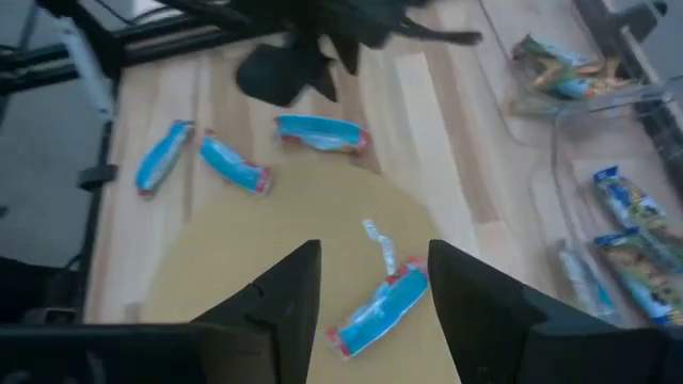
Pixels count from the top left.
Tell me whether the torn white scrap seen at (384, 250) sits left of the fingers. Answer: No.
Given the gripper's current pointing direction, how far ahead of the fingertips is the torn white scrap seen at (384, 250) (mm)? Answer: 263 mm.
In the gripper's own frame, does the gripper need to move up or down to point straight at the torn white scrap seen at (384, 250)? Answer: Down.
